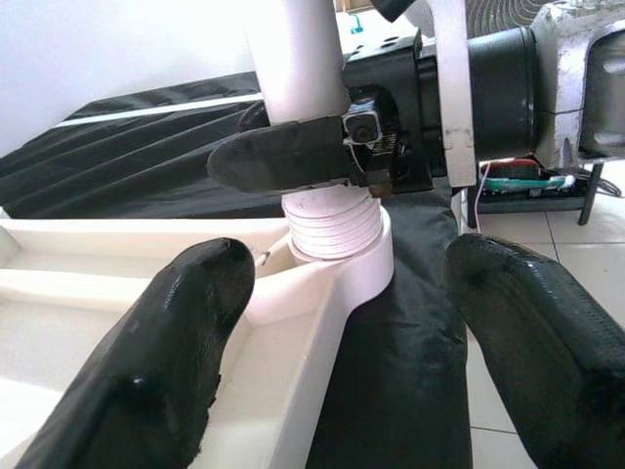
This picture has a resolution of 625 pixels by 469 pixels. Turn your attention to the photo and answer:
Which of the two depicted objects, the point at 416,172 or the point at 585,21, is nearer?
the point at 585,21

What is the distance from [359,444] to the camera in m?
0.176

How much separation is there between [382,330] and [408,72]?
0.465ft

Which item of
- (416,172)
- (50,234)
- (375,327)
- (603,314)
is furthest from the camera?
(50,234)

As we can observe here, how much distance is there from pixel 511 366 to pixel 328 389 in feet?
0.476

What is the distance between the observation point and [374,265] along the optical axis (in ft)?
0.744

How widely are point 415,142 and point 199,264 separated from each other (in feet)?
0.305

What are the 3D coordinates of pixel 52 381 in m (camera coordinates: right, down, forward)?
(-0.148, 0.083, 0.220)

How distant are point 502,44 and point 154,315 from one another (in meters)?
0.128

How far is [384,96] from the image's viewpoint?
13.6cm

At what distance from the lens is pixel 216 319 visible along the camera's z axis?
77 millimetres

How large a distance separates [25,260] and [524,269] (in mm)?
369

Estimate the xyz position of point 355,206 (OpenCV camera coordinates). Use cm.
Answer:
(2.0, -1.4, 20.3)

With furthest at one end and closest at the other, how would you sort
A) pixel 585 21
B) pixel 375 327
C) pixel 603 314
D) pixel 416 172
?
pixel 375 327 → pixel 416 172 → pixel 585 21 → pixel 603 314

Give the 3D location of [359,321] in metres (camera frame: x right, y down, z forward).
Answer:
(0.025, 0.051, 0.229)

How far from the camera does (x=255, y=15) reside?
0.499 feet

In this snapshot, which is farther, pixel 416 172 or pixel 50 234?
pixel 50 234

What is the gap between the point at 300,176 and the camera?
0.512 ft

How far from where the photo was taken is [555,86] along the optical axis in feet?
0.379

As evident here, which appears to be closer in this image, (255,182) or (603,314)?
(603,314)

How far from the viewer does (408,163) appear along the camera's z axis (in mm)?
147

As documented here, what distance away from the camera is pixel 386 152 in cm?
13.8

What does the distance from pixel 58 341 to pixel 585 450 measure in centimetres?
27.3
